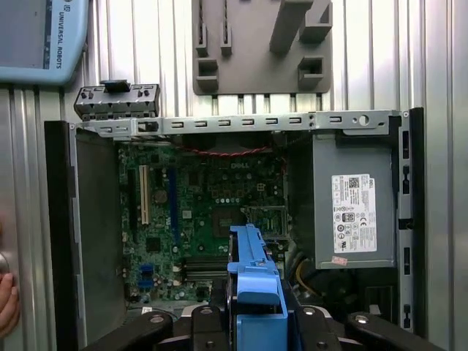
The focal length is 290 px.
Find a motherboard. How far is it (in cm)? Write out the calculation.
Pixel: (183, 197)
Opposite edges: (122, 223), (288, 218)
Size in pixels = sqrt((288 - 122)^2 + (223 - 218)^2) = 166 px
Real size ≈ 24.5 cm
Distance from the camera = focal length * real size / size in pixels = 290 * 24.5 / 166 = 42.8 cm
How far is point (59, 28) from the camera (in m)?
0.408
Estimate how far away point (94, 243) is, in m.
0.329
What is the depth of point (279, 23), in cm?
35.0
